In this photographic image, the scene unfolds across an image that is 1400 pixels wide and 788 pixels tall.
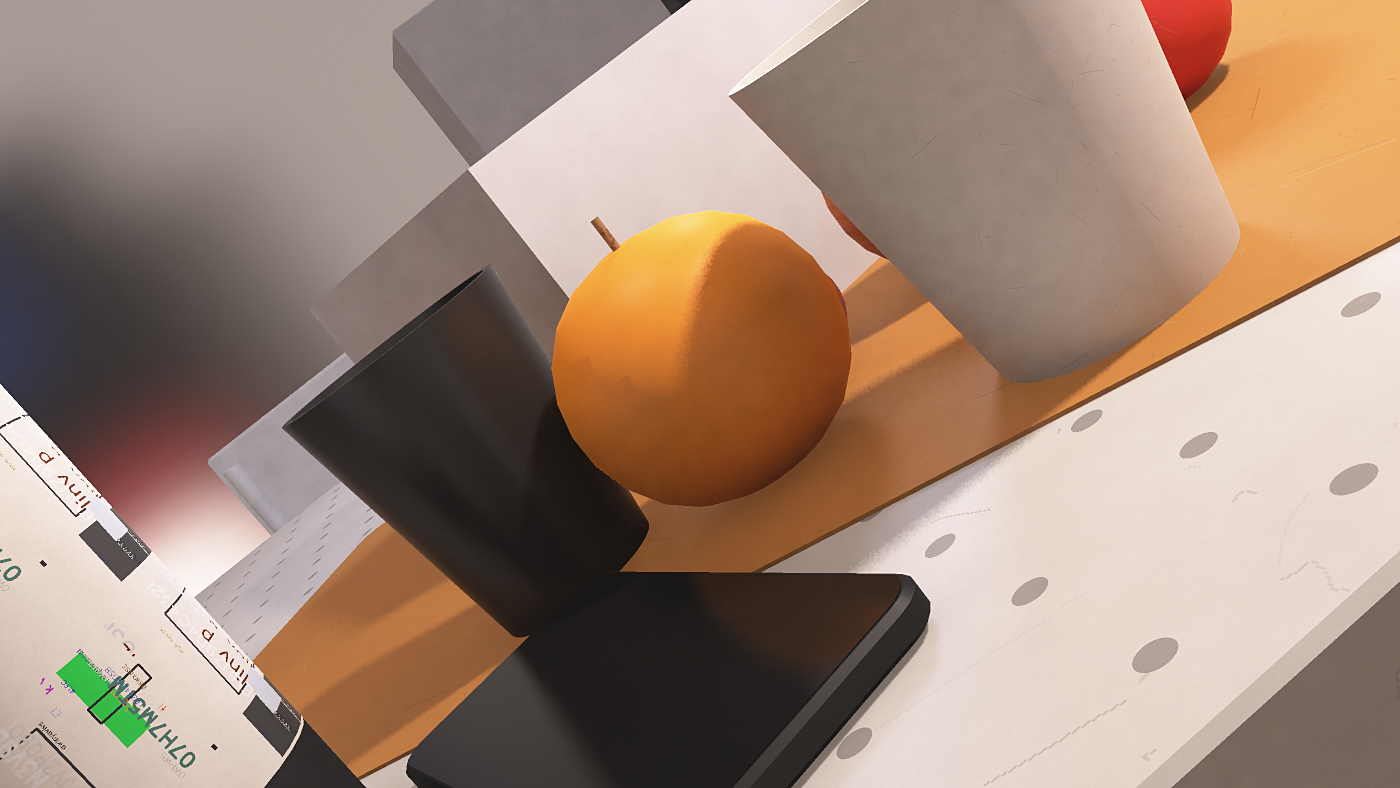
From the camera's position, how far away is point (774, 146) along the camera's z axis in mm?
510

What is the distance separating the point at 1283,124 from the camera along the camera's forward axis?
35.1 centimetres

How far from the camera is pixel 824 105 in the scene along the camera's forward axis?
282 mm

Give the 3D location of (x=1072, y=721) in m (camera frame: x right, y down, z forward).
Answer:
(0.054, 0.047, 0.196)

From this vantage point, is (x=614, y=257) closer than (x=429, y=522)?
Yes

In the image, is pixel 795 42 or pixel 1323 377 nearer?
pixel 1323 377

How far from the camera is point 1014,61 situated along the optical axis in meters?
0.27

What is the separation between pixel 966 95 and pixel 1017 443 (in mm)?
75

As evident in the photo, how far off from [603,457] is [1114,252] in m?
0.14

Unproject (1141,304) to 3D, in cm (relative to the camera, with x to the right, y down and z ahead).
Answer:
(9.5, -1.9, 29.1)

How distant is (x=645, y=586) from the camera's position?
1.129 feet

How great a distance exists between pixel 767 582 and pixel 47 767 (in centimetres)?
14.9

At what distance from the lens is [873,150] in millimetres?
285

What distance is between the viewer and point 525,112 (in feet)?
10.83

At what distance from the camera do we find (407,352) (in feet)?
1.21

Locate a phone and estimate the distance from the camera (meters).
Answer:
(679, 683), 0.277 meters

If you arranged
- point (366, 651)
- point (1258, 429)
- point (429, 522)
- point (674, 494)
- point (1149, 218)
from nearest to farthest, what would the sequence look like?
point (1258, 429)
point (1149, 218)
point (674, 494)
point (429, 522)
point (366, 651)

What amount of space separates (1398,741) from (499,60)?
10.702 ft
